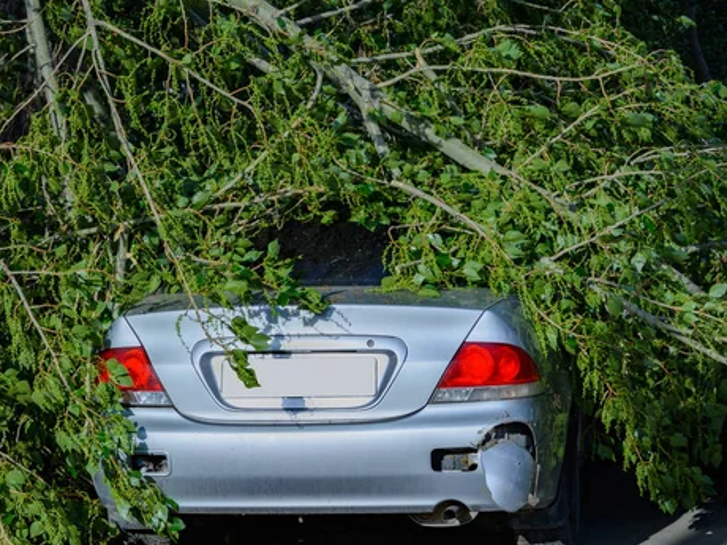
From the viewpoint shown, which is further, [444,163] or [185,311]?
[444,163]

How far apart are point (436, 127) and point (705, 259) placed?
1.56 metres

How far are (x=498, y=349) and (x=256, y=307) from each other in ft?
2.88

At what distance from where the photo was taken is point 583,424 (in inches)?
438

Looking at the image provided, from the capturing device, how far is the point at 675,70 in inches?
498

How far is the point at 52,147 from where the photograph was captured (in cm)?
1127

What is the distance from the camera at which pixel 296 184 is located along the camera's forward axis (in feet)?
35.8

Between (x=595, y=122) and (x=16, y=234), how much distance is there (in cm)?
259

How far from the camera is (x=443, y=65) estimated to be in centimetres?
1274

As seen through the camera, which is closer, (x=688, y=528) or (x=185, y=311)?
(x=185, y=311)

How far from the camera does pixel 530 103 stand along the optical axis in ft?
41.2

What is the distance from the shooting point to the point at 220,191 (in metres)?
11.2

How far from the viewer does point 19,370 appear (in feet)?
35.4

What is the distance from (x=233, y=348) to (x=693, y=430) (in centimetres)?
257

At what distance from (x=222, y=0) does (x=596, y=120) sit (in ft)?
5.59

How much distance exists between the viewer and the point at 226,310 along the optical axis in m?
9.84

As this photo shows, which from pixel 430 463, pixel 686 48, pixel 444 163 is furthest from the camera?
pixel 686 48

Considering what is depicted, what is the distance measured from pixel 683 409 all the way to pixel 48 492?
8.33 ft

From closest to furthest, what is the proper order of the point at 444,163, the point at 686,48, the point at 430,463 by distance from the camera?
the point at 430,463 < the point at 444,163 < the point at 686,48

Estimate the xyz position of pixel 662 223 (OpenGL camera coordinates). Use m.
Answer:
(1.17, 0.19, -10.86)

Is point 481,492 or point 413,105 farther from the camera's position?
point 413,105

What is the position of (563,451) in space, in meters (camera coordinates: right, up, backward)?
(0.73, -0.66, -10.22)

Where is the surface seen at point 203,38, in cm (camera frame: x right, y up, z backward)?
(-70, 102, -1211)
